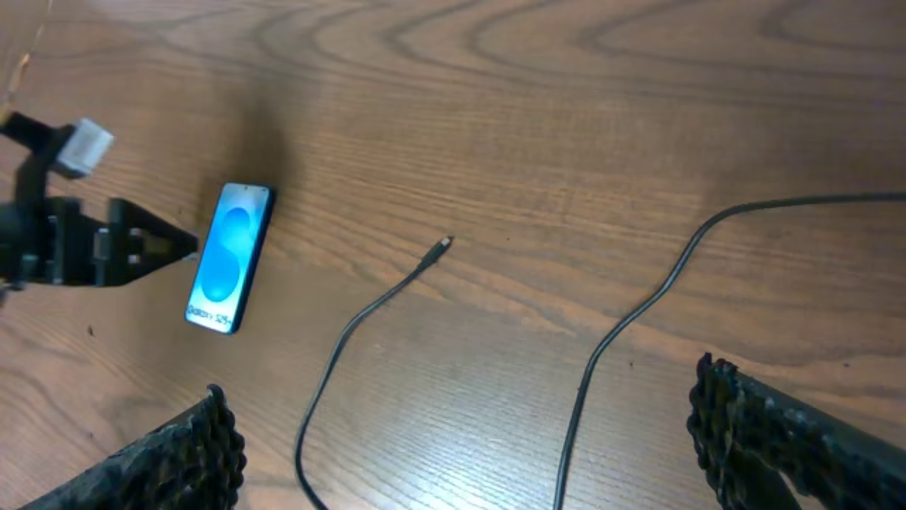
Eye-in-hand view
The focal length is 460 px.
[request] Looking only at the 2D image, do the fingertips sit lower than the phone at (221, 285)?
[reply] Yes.
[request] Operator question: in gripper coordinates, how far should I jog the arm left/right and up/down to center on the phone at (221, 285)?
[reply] Go 9in to the left and 6in down.
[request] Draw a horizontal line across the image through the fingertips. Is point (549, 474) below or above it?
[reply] Point (549, 474) appears below the fingertips in the image.
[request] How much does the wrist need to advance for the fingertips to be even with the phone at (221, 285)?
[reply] Roughly 13in.
